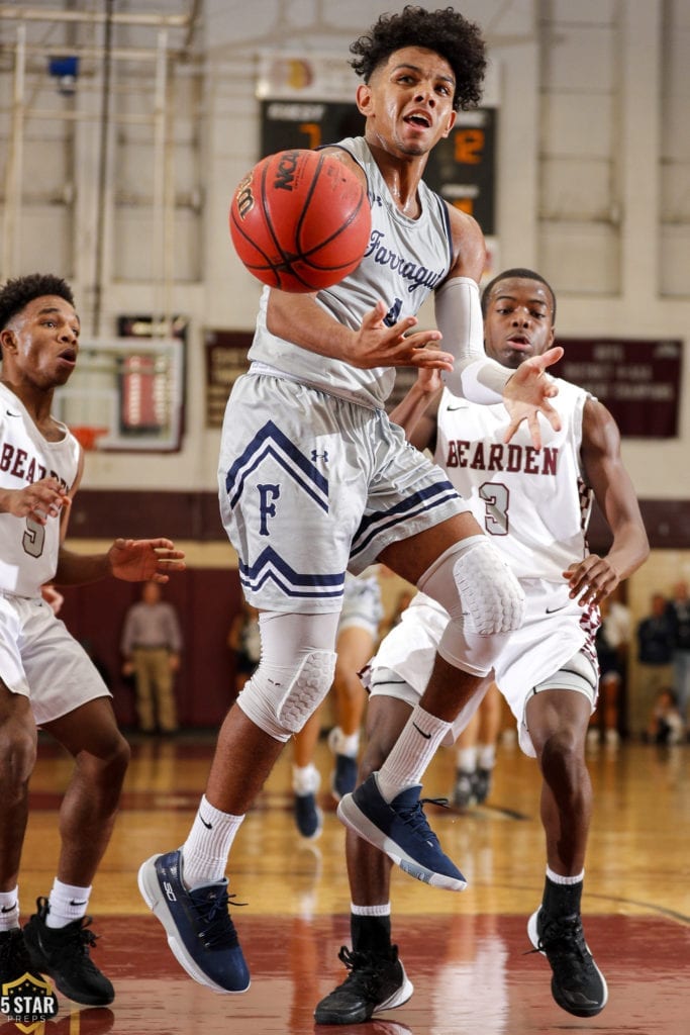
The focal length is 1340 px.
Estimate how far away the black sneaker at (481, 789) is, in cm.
908.6
